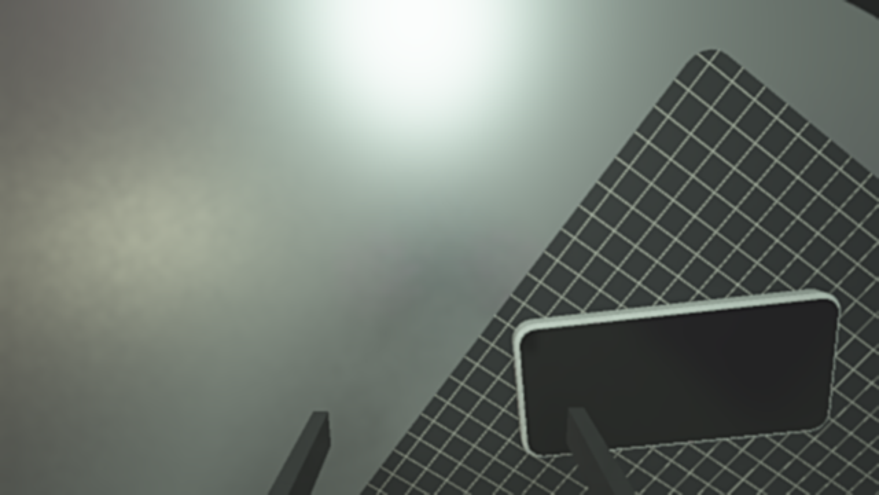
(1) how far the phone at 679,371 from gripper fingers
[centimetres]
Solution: 11.5
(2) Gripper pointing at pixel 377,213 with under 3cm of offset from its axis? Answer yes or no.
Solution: No
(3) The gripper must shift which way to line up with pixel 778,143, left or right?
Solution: right
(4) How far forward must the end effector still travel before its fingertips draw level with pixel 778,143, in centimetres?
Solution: 4.1
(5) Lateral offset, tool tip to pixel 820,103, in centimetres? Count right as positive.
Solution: 15.9
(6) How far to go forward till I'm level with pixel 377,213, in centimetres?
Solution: 4.2
